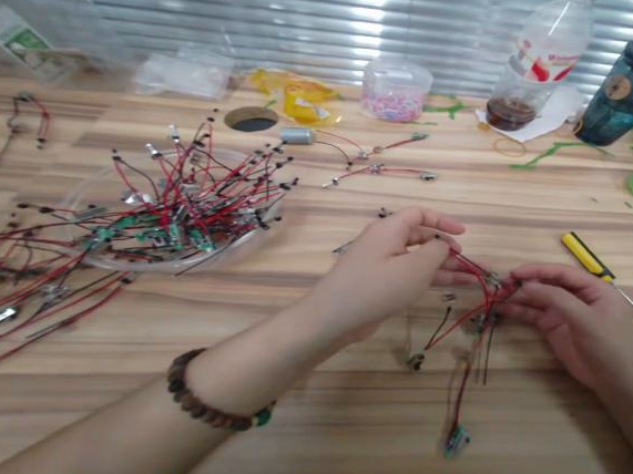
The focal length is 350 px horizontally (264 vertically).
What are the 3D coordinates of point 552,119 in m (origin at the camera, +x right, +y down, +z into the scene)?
(0.309, -0.207, 0.385)

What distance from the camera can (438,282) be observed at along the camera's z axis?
0.25 metres

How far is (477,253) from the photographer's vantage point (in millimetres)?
319

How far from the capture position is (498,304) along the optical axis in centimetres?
26.2

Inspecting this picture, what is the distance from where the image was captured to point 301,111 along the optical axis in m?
0.42

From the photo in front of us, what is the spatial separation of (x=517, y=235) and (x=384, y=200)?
0.14 meters

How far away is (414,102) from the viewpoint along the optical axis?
0.40 m

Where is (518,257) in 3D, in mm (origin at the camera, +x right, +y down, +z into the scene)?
(190, 32, 311)

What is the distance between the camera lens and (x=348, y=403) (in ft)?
0.88

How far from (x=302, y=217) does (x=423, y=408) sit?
22.4cm

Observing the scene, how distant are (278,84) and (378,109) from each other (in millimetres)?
139

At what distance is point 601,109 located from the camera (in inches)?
12.84

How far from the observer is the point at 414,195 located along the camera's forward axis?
358 mm

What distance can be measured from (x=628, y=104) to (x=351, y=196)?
359 mm

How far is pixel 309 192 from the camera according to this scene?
374mm

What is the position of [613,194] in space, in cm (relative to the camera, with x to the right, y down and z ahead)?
(33.3, -5.6, 32.1)
